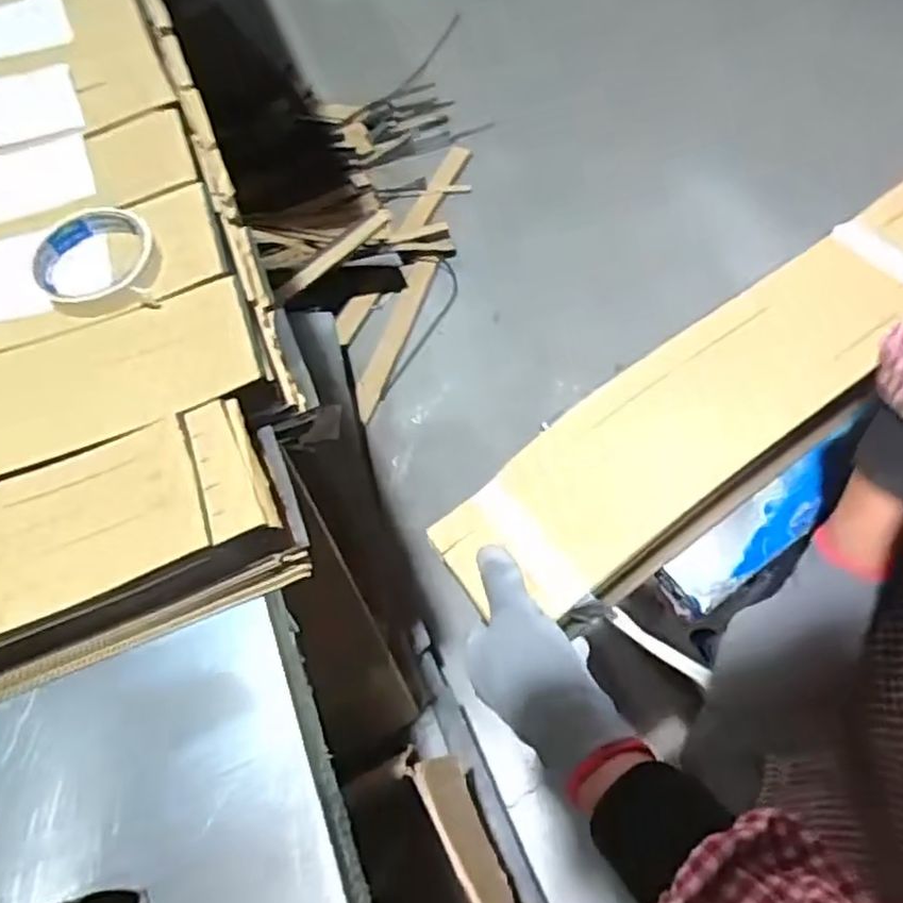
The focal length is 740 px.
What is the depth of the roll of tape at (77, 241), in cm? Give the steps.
Endpoints: (32, 256), (153, 256)
Actual size ≈ 8.8 cm
Size in pixels = 153 - 32 = 121 px
Depth = focal length * actual size / size in pixels = 740 * 8.8 / 121 = 53.8 cm
